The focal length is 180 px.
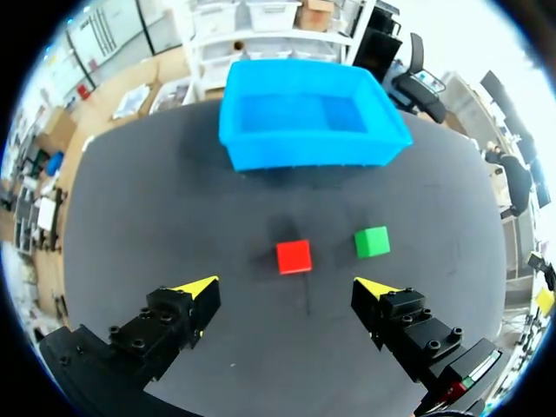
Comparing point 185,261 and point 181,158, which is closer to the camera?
point 185,261

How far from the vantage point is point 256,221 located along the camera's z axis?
8.17 inches

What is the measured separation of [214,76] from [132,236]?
1.384m

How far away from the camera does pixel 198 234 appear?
0.640 feet

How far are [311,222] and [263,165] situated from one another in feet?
0.294

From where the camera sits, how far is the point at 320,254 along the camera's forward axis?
0.203 meters

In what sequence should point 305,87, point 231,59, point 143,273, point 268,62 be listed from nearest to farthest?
point 143,273 < point 268,62 < point 305,87 < point 231,59

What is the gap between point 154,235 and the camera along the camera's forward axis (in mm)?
185

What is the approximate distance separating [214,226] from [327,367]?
0.737ft

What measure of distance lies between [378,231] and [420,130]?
301 mm

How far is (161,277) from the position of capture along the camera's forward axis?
0.567ft

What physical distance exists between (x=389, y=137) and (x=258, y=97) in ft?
0.699

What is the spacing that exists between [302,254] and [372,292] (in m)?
0.103

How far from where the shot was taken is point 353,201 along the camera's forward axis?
0.226m

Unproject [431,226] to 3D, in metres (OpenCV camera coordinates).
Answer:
(0.238, 0.022, 0.230)

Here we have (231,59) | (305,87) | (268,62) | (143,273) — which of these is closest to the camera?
(143,273)

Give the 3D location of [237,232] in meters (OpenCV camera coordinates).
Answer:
(-0.055, 0.022, 0.202)

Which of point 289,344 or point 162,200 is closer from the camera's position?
point 289,344

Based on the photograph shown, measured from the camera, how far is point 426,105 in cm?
84.3

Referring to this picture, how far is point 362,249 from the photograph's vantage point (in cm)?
19.5

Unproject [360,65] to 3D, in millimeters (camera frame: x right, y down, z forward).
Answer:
(633, -1240, 1077)

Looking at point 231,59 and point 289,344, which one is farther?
point 231,59

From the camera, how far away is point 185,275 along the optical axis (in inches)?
7.03
